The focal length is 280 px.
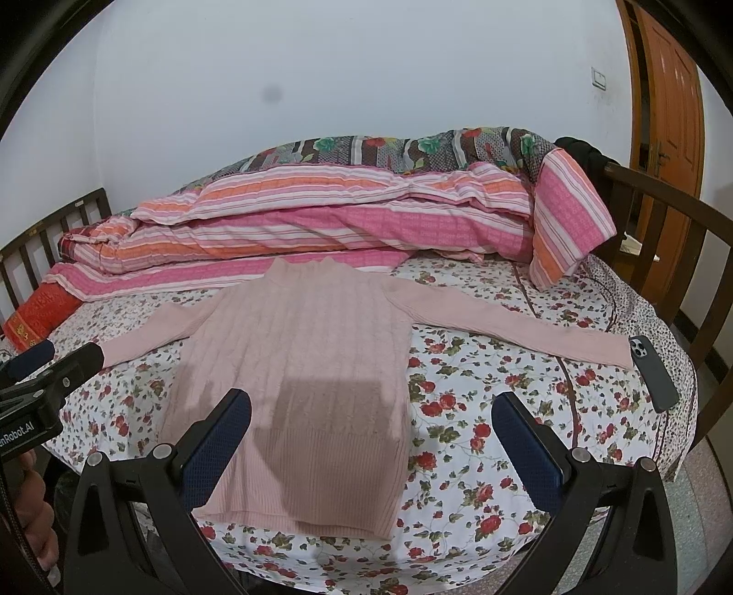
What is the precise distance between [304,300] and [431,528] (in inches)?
16.05

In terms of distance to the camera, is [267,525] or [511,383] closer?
[267,525]

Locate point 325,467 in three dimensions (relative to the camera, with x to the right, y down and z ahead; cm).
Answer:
(-4.7, 15.8, 25.4)

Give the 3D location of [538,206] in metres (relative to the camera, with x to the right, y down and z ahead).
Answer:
(0.361, -0.229, 0.505)

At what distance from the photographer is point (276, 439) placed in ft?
0.898

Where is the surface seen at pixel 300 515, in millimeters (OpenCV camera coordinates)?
(-71, 201, 220)

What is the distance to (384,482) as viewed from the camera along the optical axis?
0.240 meters

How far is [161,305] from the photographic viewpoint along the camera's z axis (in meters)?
0.492

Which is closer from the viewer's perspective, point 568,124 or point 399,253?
point 399,253

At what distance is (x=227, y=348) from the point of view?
1.264 ft

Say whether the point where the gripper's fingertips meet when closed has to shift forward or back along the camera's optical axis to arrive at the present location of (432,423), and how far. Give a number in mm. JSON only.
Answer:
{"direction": "forward", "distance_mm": 155}

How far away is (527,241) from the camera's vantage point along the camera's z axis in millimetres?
583

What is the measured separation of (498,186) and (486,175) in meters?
0.042

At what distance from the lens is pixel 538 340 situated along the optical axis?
1.222 feet

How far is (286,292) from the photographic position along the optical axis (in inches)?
20.65

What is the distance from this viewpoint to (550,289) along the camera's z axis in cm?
52.1

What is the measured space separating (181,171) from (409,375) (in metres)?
1.056

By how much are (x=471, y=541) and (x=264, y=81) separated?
111.9cm

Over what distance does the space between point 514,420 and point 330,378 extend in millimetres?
272

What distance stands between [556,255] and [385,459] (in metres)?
0.473

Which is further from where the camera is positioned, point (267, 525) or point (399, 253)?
point (399, 253)

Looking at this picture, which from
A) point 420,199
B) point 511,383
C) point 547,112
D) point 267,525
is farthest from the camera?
point 547,112

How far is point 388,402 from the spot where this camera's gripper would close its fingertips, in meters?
0.189

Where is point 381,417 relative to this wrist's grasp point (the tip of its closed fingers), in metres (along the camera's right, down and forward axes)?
(0.009, 0.078, 0.164)

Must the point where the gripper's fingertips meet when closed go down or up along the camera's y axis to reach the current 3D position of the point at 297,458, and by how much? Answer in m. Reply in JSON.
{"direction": "down", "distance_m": 0.117}

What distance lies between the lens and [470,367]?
340mm

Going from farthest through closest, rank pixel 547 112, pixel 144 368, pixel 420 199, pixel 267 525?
pixel 547 112, pixel 420 199, pixel 144 368, pixel 267 525
